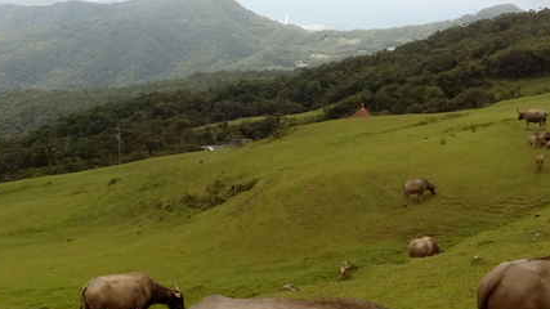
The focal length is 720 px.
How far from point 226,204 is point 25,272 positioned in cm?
1238

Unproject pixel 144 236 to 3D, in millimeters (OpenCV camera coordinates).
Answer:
(-8336, 5223, 45004)

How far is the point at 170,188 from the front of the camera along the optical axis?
2025 inches

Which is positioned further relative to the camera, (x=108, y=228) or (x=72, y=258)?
(x=108, y=228)

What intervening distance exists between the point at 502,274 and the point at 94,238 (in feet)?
125

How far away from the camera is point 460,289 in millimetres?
21944

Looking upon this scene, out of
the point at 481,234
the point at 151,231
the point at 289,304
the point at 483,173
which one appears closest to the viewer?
the point at 289,304

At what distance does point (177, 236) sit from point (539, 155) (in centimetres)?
1946

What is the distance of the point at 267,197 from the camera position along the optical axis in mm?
39770

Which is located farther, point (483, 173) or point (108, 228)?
point (108, 228)

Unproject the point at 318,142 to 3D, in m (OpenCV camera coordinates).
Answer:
(3.11, -0.80, 54.98)

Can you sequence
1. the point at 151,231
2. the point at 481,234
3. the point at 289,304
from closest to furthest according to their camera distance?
the point at 289,304 → the point at 481,234 → the point at 151,231

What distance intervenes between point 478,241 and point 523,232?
1689mm

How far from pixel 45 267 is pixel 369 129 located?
28.3 m

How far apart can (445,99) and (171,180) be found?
38.6 metres

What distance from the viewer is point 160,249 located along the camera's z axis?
39467 mm

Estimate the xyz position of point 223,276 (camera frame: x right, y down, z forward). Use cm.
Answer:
(-235, 548, 3187)

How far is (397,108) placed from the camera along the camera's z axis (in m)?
82.7

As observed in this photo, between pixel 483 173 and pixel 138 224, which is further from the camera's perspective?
pixel 138 224

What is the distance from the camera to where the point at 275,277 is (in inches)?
1199

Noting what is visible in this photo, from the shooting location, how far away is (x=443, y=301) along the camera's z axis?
2084cm

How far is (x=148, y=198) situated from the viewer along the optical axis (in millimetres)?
51793

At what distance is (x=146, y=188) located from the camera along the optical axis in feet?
176
